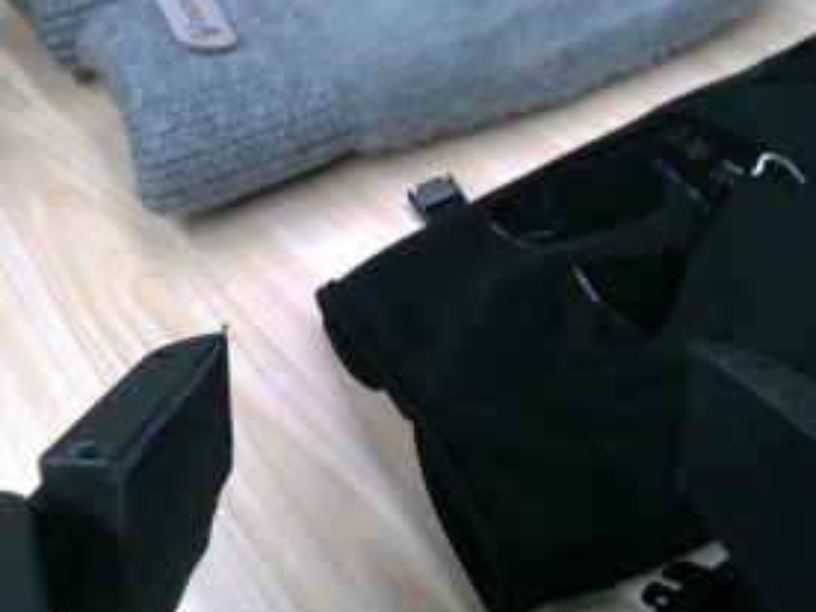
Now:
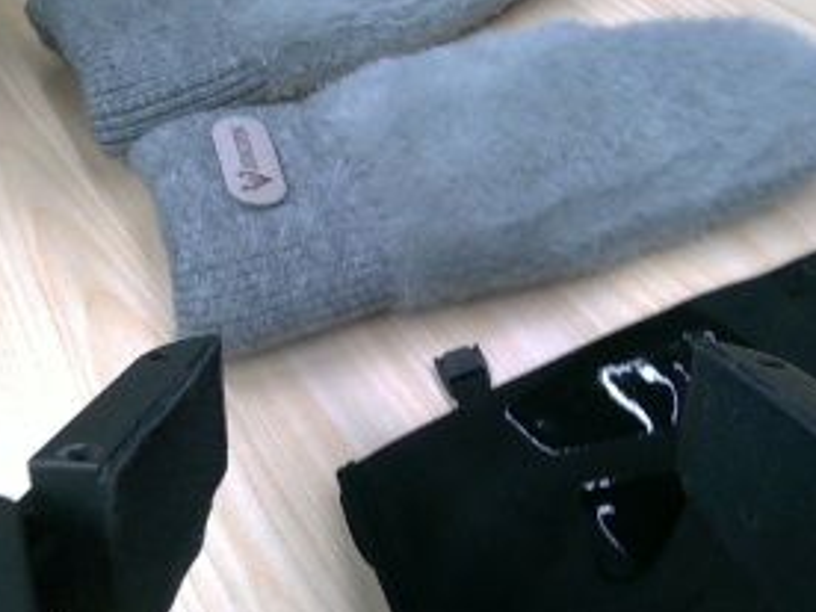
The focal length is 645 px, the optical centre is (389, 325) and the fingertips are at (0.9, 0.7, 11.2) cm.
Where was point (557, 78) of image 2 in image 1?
out of view
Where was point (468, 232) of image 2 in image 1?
[424, 48]
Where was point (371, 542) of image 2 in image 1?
[359, 336]
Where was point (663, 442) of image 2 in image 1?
[654, 227]
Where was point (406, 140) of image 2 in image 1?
out of view
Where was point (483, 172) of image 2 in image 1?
out of view
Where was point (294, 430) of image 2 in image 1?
[269, 277]
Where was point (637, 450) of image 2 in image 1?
[626, 237]
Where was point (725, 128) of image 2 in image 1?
out of view
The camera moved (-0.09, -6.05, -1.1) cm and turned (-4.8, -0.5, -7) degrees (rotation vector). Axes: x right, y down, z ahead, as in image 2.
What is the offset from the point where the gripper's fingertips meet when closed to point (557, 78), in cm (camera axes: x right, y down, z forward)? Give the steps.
Same point in image 1: out of view, so can't triangulate
Estimated depth ≈ 20.1 cm
Right of the camera = (x − centre x) × depth ÷ focal length = (557 − 389) × 20.1 ÷ 645 = 5.2 cm
Down from the camera = (y − centre y) × depth ÷ focal length = (78 − 325) × 20.1 ÷ 645 = -7.7 cm
Offset = (right, down, depth) − fingertips = (5.2, -7.7, 20.1) − (0.9, 0.7, 11.2) = (4.3, -8.4, 8.9) cm
Between the fingers? no
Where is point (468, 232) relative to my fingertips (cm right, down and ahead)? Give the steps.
Same point in image 1: (424, 48)
Lens distortion: small
Without the rotation = (424, 48) rotated by (4.8, 0.5, 7) degrees = (469, -12)
Disparity in y = -12 − 232 = -244 px
Pixels from centre = -12 − 325 = -337 px
Depth = (focal length × move down − pixels from centre × move ahead) ÷ disparity = (645 × (-6.05) − (-337) × (-1.1)) ÷ (-244) = (-3902.25 − 370.7) ÷ (-244) = -4272.95 ÷ (-244) = 17.5 cm
Right of the camera = (x − centre x) × depth ÷ focal length = (468 − 389) × 17.5 ÷ 645 = 2.1 cm
Down from the camera = (y − centre y) × depth ÷ focal length = (232 − 325) × 17.5 ÷ 645 = -2.5 cm
Offset = (right, down, depth) − fingertips = (2.1, -2.5, 17.5) − (0.9, 0.7, 11.2) = (1.2, -3.2, 6.3) cm
Between the fingers? no
